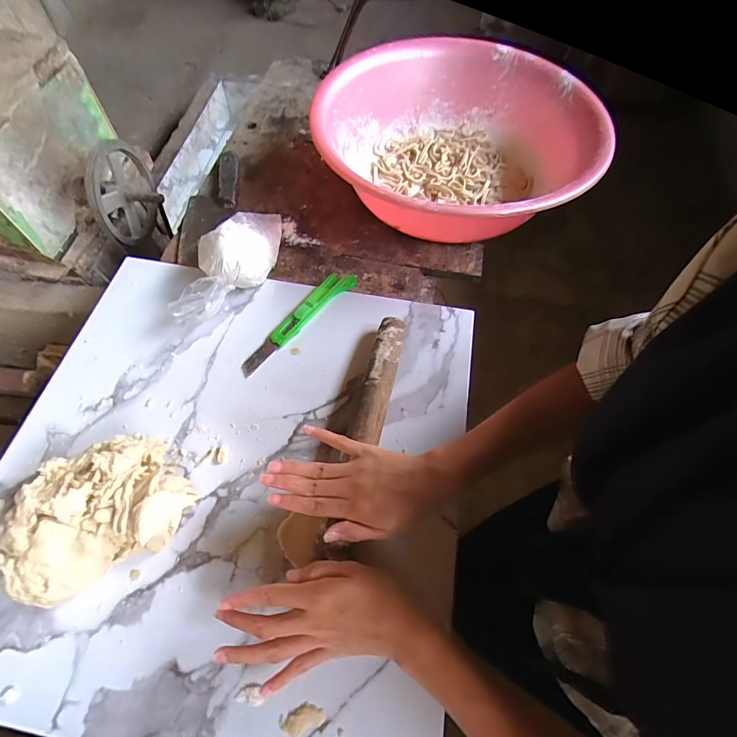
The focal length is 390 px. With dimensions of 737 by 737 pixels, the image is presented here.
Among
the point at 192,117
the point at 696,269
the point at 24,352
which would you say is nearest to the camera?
the point at 696,269

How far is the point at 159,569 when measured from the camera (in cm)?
37.3

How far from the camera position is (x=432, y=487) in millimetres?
360

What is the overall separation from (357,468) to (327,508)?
0.044 m

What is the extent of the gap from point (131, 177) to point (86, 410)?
0.675m

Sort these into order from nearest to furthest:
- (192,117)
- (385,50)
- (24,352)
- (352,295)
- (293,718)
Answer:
(293,718) < (352,295) < (385,50) < (24,352) < (192,117)

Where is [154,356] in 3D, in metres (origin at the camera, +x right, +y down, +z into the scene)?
(-0.265, -0.015, 0.479)

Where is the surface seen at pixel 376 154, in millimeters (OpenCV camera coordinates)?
(14, -371, 667)

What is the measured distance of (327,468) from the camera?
368 mm

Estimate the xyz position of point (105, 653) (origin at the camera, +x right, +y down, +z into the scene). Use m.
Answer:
(-0.234, 0.254, 0.344)

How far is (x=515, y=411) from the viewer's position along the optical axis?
0.379 meters

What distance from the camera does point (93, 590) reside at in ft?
1.195

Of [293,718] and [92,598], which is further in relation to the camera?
[92,598]

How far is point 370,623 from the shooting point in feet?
1.003

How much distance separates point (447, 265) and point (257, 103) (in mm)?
523

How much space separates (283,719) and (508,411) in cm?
33.5

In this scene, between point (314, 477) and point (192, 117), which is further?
point (192, 117)

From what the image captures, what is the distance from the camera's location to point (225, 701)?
0.331 meters

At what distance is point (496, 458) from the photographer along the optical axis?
370mm

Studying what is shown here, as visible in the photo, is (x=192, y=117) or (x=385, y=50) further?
(x=192, y=117)

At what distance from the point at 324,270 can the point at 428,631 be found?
1.461ft

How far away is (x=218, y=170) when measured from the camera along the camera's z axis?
0.637m

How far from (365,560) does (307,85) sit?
882 mm
